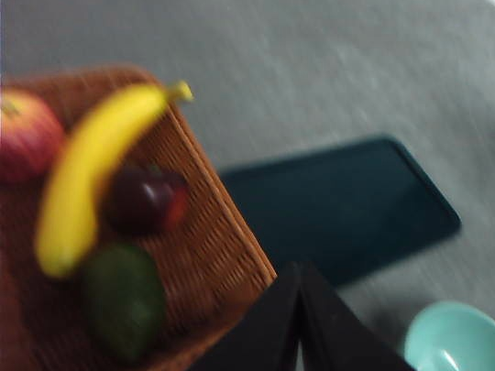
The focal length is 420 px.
Input: As a diptych made by cutting this image in two, which panel shows the red apple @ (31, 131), left or right? Format: JSON
Output: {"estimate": "left"}
Input: Would taping a card over the left half of the image leave the red apple mostly uncovered? Format: JSON
Output: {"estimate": "no"}
